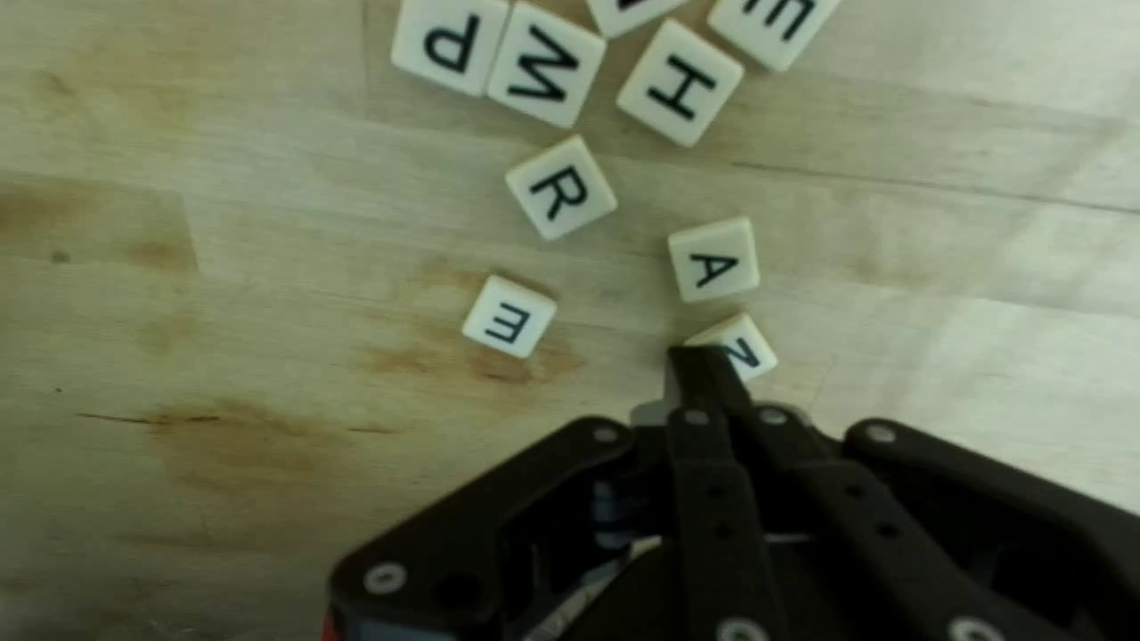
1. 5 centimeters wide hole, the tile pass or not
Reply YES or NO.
YES
